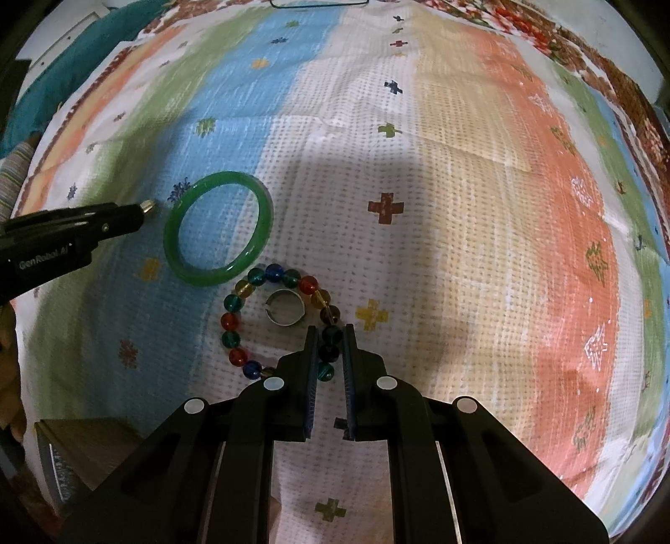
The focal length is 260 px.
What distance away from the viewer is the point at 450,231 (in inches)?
5.19

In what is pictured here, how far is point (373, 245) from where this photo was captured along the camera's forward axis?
0.13m

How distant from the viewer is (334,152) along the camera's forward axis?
0.15 m

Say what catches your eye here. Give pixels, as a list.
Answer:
- silver ring (284,309)
- green bangle (218,234)
- gold ring (149,205)

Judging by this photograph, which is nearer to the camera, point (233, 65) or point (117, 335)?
point (117, 335)

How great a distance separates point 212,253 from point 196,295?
2.5cm

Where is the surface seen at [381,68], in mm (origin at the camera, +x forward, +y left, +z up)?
(174, -42, 183)

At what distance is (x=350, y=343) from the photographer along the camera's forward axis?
0.10m

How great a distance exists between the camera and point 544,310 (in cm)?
11.9

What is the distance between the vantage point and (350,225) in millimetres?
135

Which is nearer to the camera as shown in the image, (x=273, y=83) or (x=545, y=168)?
(x=545, y=168)

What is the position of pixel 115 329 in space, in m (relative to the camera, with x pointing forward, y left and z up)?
(0.125, 0.148, -0.038)

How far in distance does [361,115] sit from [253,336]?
15.8 centimetres

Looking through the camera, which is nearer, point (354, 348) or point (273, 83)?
point (354, 348)

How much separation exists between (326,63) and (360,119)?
9.2 cm

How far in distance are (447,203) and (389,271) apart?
0.06m

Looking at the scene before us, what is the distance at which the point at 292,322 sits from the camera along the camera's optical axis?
0.404 ft

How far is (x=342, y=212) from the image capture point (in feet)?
0.45
